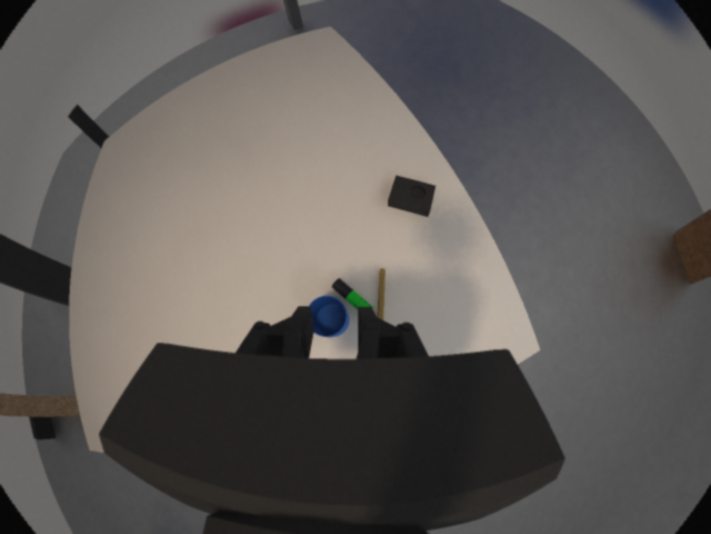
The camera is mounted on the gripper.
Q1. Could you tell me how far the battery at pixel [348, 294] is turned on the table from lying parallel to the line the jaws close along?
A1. 42 degrees.

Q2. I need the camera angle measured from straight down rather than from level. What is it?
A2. 18 degrees.

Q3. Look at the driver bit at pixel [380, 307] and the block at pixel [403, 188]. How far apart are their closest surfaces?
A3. 10.5 cm.

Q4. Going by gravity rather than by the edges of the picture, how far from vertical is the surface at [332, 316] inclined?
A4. 90 degrees.

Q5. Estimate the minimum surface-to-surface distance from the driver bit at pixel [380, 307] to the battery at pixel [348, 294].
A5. 0.6 cm.

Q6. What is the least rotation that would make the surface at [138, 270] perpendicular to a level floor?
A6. 90 degrees.

